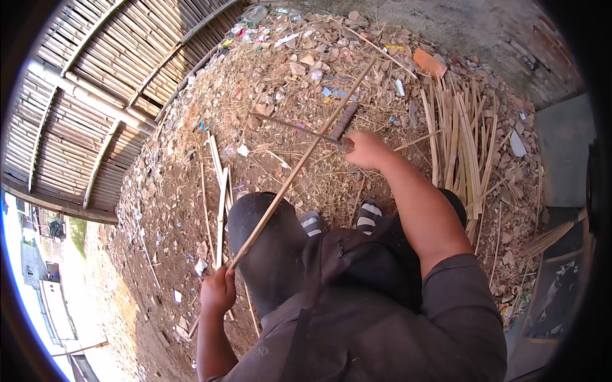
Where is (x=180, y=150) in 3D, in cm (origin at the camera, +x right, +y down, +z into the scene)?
(-80.3, -24.9, 108.9)

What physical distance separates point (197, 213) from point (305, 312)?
95.3 cm

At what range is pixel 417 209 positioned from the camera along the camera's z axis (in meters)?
0.298

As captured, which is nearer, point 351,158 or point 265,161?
point 351,158

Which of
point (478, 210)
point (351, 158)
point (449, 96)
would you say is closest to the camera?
point (351, 158)

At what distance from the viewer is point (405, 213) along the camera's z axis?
1.061 feet

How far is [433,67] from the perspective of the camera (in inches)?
27.64

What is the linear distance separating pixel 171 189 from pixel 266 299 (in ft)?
3.541

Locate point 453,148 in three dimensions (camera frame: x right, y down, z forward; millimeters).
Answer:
(621, -165, 625)

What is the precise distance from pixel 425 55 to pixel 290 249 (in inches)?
44.33

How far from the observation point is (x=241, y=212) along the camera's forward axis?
445mm

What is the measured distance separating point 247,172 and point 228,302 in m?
0.685

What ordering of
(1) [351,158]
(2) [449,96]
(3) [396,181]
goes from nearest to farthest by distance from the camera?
1. (3) [396,181]
2. (1) [351,158]
3. (2) [449,96]

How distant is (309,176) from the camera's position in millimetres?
854

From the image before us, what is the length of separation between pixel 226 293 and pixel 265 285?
0.093m

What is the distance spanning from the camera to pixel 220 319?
334 millimetres

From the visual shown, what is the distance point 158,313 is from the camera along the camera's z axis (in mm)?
902

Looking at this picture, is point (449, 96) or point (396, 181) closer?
point (396, 181)

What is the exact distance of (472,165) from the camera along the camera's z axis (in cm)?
59.6

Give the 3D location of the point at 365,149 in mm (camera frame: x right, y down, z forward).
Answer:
(135, -84, 404)

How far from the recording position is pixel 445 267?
0.213 m

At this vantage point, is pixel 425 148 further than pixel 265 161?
No

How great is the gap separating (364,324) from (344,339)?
0.043m
